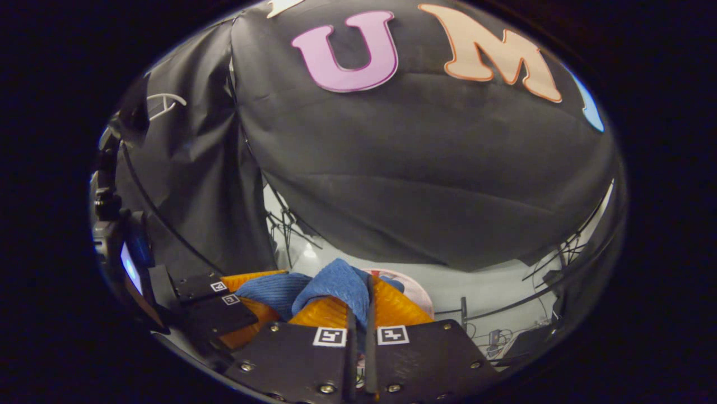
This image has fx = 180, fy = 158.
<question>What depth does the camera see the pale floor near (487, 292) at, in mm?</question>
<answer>Maybe 724mm.</answer>
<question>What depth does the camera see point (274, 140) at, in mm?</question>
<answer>Maybe 570mm.</answer>
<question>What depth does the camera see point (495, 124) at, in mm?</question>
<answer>Maybe 287mm.</answer>
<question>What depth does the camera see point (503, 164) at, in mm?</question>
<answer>Maybe 346mm.</answer>
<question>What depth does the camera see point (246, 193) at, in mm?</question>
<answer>Maybe 679mm.</answer>
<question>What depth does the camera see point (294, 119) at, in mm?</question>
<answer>Maybe 485mm.</answer>
